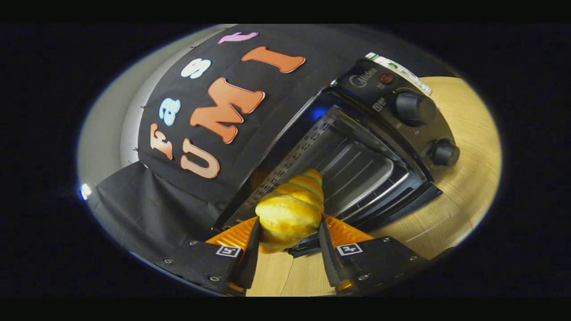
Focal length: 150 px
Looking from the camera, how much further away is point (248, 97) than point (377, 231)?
49.1 centimetres more distance.

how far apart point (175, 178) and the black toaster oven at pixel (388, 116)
Looks like 128.1 centimetres.

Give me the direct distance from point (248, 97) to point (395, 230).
Roughly 77.3 centimetres in a straight line.

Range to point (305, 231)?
Around 11.5 centimetres.

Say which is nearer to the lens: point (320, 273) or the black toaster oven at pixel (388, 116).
Going with the black toaster oven at pixel (388, 116).

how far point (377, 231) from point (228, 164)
Around 83.5 centimetres, point to point.

